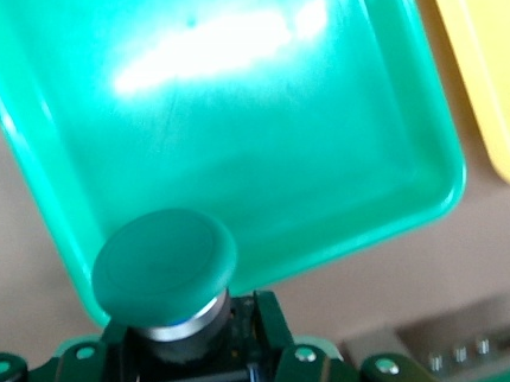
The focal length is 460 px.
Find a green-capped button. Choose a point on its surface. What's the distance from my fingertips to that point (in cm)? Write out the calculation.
Where the fingertips would meet: pixel (204, 318), depth: about 16.4 cm
Green-capped button: pixel (166, 268), depth: about 12.6 cm
Ahead = object depth - fingertip depth = 12.6 - 16.4 = -3.8 cm
Right of the fingertips: about -0.8 cm
Down from the fingertips: about -2.8 cm
Total distance = sqrt(ahead^2 + right^2 + down^2) = sqrt((-3.8)^2 + (-0.8)^2 + (-2.8)^2) = 4.8 cm
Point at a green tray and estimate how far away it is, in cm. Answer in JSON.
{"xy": [208, 43], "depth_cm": 28.7}
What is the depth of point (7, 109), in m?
0.263
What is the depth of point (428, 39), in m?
0.279
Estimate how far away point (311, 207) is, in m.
0.305
